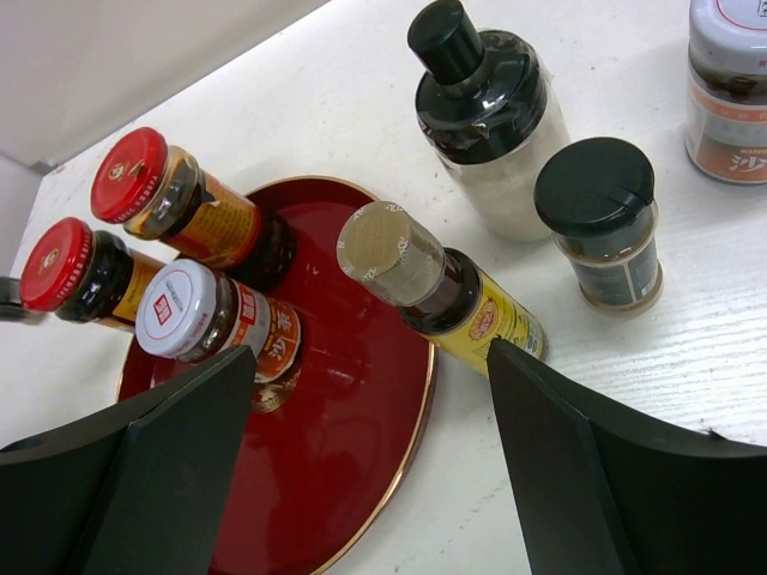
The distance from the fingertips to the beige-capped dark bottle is 3.9 cm.
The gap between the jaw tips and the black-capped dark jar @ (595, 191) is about 9.9 cm.
